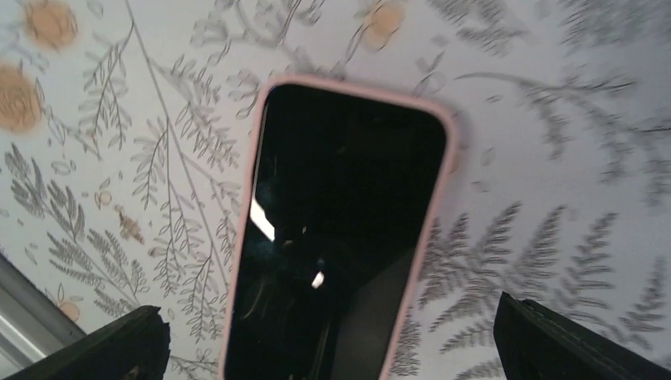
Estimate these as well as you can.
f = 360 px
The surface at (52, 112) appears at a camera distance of 15 cm.
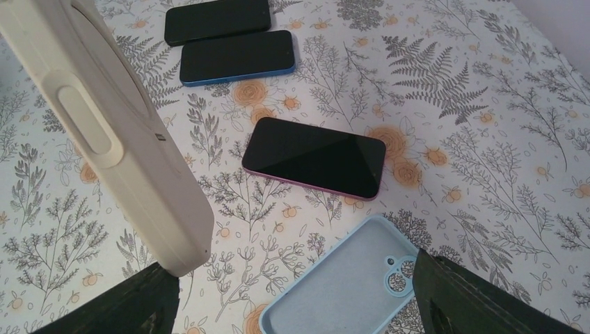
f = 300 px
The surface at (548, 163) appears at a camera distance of 31 cm.
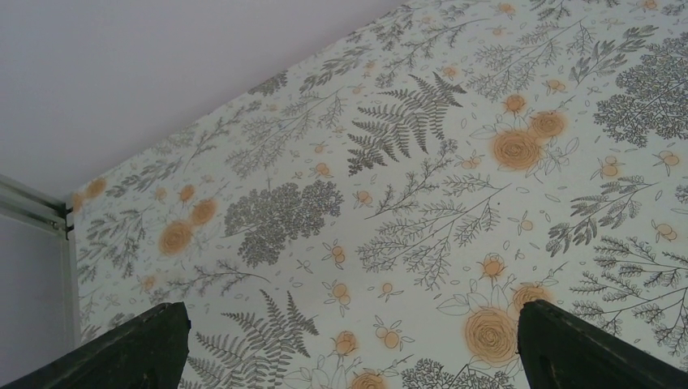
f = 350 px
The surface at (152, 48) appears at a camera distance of 38 cm.
